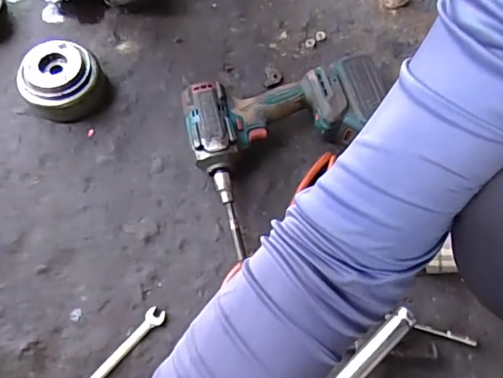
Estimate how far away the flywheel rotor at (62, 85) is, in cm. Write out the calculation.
Endpoints: (16, 81), (107, 81)
Real size ≈ 12.4 cm
Apparent size = 107 - 16 = 91 px
Focal length ≈ 480 px
Depth = focal length * real size / apparent size = 480 * 12.4 / 91 = 65.4 cm
